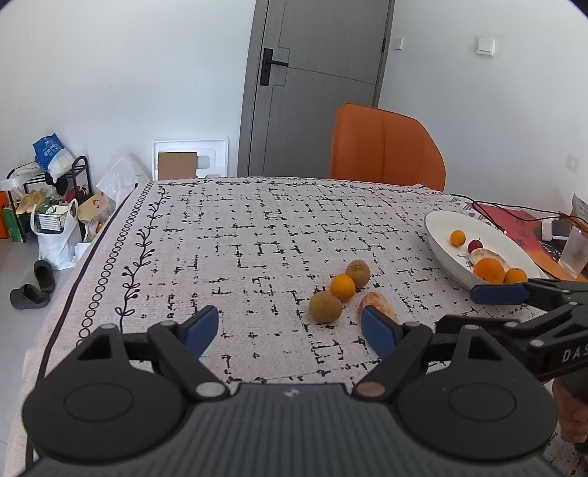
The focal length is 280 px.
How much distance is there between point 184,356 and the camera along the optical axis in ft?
0.237

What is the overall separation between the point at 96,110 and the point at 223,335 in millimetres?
1743

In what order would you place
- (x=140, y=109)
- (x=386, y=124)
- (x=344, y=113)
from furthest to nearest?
(x=140, y=109)
(x=386, y=124)
(x=344, y=113)

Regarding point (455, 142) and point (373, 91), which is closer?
point (455, 142)

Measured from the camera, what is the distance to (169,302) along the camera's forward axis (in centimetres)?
21.3

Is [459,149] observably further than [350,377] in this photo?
Yes

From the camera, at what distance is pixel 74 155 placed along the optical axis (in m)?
1.274

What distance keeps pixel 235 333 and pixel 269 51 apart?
1617 millimetres

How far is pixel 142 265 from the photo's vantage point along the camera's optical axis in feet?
0.810

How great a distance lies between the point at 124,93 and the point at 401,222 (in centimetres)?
164.4

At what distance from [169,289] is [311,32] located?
169.2cm

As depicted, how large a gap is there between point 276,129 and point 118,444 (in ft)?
5.642

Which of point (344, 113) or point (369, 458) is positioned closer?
point (369, 458)

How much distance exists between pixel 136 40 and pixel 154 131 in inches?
24.01

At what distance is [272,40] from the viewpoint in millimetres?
1259

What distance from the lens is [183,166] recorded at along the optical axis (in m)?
1.500

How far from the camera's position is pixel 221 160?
1584 mm

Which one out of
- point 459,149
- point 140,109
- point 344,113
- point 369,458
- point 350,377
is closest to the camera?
point 369,458

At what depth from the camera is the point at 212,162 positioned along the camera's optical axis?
62.09 inches

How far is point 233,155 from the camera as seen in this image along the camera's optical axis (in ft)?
5.276

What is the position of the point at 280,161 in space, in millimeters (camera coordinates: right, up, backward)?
(-74, 534, -1694)

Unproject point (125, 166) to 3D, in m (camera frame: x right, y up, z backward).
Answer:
(-0.937, 0.444, -1.296)

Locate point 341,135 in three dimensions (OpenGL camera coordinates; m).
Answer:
(0.137, 0.299, -0.699)
